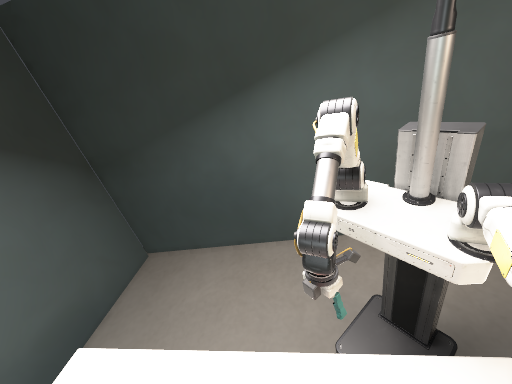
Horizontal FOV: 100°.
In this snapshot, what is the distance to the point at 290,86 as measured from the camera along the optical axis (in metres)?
1.54

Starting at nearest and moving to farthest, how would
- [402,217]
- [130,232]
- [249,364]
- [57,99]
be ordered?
1. [402,217]
2. [249,364]
3. [57,99]
4. [130,232]

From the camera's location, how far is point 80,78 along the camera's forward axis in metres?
1.69

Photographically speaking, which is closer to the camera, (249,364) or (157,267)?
(249,364)

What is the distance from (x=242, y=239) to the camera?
2347 mm

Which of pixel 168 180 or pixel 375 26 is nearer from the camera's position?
pixel 375 26

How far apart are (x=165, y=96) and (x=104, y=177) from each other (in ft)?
3.63

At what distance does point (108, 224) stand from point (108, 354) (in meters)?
1.54

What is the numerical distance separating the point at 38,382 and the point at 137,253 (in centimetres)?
115.3

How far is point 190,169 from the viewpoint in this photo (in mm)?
1986

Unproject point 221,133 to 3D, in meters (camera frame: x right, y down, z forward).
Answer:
(-0.285, -0.483, 1.779)

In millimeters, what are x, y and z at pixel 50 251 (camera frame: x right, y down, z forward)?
(-1560, 452, 1637)

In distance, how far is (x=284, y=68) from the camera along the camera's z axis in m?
1.49

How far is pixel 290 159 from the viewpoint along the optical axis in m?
1.82

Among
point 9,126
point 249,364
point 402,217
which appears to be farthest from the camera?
point 9,126

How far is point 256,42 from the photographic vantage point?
1437 millimetres

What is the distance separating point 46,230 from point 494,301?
312.9 centimetres

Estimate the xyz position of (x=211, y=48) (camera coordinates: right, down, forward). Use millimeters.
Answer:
(-306, -988, 1485)

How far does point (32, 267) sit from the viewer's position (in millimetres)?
1520

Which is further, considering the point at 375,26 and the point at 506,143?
the point at 506,143

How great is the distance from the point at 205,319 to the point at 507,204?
1864 millimetres

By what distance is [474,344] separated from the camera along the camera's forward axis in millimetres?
1208

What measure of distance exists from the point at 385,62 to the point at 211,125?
1.29 metres
